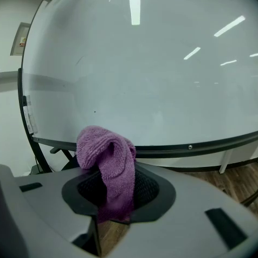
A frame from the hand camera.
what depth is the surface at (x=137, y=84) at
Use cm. 29.8 cm
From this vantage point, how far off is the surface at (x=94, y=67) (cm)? 30.8 cm
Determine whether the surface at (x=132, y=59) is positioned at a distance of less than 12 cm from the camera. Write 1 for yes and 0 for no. 0
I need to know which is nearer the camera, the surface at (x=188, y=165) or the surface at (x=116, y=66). the surface at (x=116, y=66)
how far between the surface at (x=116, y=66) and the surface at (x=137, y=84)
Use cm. 12.5 cm
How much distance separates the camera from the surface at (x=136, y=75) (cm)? 28.9 cm
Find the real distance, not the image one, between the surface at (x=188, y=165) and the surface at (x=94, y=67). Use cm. 117.1 cm
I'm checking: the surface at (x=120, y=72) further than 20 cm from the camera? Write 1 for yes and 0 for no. 1
